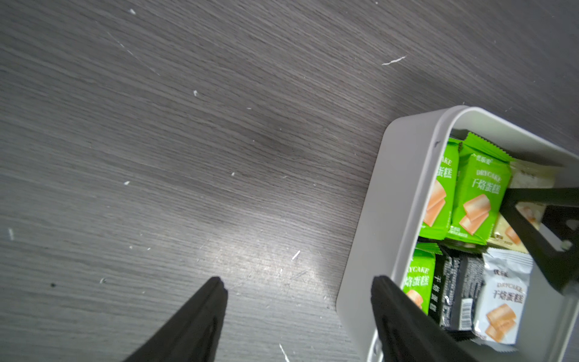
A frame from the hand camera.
<question>Which side of the frame, left or right, would you cut away to lose the white packet near <507, 264> while keeping the green cookie packet near <417, 288>?</question>
<answer>Right</answer>
<question>Should a hand pushing the green cookie packet near <417, 288> toward the gripper rest on its left side, camera's view?</question>
<answer>No</answer>
<question>Suppose the image is cut down the middle and the two halves trade places. Would the part of the storage box near <417, 134> then sit in the left-hand half?</question>
<answer>Yes</answer>
